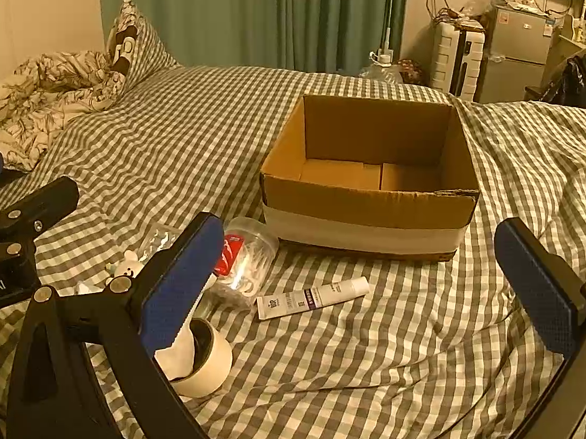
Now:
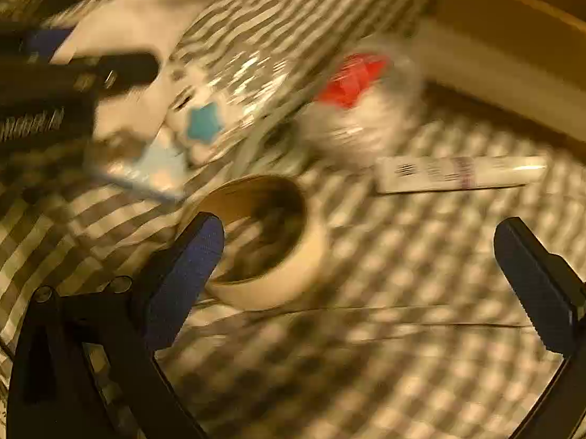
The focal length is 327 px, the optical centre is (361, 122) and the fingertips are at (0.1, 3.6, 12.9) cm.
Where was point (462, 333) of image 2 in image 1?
[324, 394]
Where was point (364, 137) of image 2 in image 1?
[242, 289]
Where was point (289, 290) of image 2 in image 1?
[215, 382]
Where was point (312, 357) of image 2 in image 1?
[234, 414]
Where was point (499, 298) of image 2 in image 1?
[345, 372]
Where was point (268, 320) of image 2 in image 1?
[207, 399]
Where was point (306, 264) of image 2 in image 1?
[223, 366]
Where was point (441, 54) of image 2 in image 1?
[283, 224]
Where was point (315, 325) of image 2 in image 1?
[232, 398]
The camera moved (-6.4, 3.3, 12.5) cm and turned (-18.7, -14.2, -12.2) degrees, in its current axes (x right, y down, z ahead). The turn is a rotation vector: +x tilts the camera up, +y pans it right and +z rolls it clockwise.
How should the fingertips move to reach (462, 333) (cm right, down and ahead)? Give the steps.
In image 1: (324, 394)
Lens distortion: too large to triangulate
Depth ≈ 13.6 cm
Right of the camera ≈ 5.2 cm
Down from the camera ≈ 10.8 cm
From the fingertips = (right, down, depth) − fingertips = (5.2, 10.8, 13.6) − (0.1, 3.6, 12.9) = (5.1, 7.2, 0.7) cm
Between the fingers? no
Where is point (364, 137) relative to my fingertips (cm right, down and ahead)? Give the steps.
In image 1: (242, 289)
Lens distortion: too large to triangulate
Depth ≈ 19.7 cm
Right of the camera = (x − centre x) × depth ÷ focal length = (364 − 361) × 19.7 ÷ 327 = 0.2 cm
Down from the camera = (y − centre y) × depth ÷ focal length = (137 − 122) × 19.7 ÷ 327 = 0.9 cm
From the fingertips = (right, down, depth) − fingertips = (0.2, 0.9, 19.7) − (0.1, 3.6, 12.9) = (0.1, -2.7, 6.8) cm
Between the fingers? no
